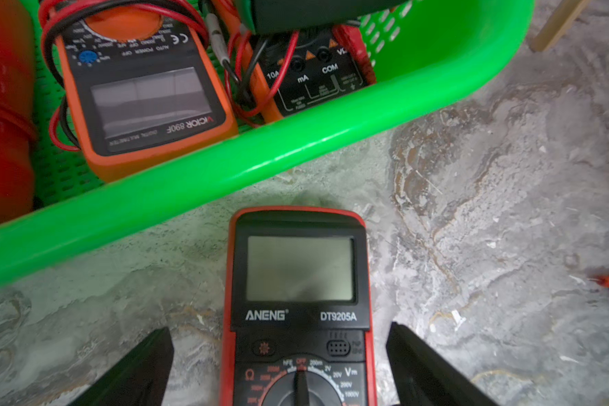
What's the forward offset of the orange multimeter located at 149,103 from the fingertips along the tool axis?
Approx. 6.9 cm.
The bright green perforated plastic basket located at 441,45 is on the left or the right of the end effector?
Right.
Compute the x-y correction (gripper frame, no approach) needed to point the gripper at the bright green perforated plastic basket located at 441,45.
Right by 8.1 cm, up by 10.3 cm.
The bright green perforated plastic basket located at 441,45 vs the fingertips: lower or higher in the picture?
Higher.
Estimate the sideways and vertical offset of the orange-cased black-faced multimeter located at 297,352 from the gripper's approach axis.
Right by 0.9 cm, down by 3.1 cm.
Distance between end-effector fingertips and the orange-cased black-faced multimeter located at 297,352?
Approx. 3.5 cm.
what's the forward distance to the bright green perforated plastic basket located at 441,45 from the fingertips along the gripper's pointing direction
Approx. 7.4 cm.
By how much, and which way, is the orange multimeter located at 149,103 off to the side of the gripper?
Left by 6.9 cm.
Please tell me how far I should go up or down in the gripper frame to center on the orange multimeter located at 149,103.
Up by 7.8 cm.
